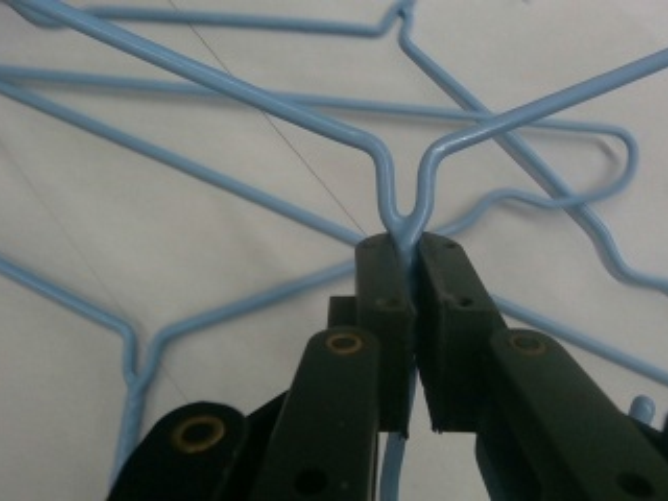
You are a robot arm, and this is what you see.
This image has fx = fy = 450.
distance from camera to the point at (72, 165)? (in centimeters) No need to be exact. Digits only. 19
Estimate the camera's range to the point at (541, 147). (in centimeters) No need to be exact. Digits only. 20
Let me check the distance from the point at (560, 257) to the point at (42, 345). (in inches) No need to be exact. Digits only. 8
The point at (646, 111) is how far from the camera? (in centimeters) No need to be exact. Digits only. 21
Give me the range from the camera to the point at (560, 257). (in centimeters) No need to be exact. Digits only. 19
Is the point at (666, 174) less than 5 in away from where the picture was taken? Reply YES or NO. NO
